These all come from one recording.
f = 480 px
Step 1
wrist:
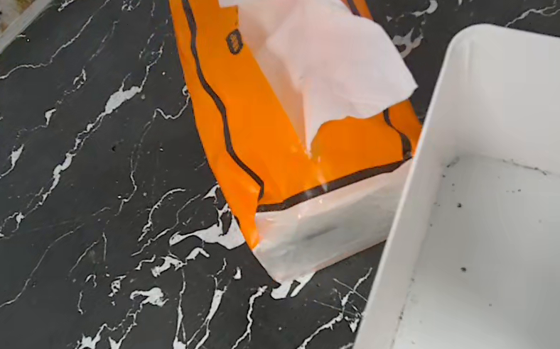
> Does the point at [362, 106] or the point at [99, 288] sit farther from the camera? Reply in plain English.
The point at [99, 288] sits farther back.
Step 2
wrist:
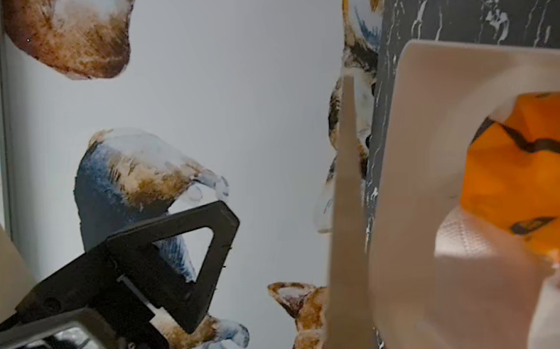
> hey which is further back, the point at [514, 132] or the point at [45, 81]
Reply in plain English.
The point at [45, 81] is farther.
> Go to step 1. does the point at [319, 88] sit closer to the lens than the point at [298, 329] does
yes
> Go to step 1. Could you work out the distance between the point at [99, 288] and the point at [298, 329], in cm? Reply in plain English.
I get 12.5 cm.
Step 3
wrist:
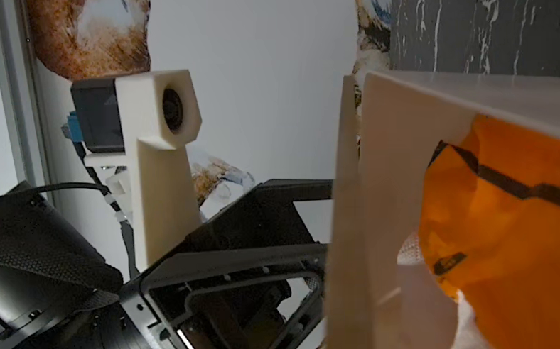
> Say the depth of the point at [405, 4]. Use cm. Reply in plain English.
I'd say 48.2 cm.
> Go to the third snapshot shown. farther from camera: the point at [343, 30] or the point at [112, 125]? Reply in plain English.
Farther: the point at [343, 30]
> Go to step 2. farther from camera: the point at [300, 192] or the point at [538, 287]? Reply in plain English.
The point at [300, 192] is further.
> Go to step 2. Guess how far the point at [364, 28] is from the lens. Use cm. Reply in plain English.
It's 61.7 cm away.
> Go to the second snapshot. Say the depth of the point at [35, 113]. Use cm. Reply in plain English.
58.3 cm, roughly.
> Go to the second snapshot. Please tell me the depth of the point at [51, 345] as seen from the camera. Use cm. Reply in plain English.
Estimated at 17.1 cm.
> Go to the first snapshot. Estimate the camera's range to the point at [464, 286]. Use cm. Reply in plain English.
Around 23.9 cm.
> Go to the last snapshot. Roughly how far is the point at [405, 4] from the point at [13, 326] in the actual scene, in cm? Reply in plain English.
I'd say 41.2 cm.
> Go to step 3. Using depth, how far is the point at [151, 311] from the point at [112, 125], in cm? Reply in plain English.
Around 9.0 cm, point to point.
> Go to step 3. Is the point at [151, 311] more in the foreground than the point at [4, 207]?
yes
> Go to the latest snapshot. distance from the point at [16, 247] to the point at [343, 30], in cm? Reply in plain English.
Around 44.7 cm, point to point.
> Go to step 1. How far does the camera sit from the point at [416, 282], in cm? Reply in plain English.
Around 24.6 cm.
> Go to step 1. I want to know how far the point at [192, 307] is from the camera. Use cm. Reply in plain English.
27.7 cm, roughly.
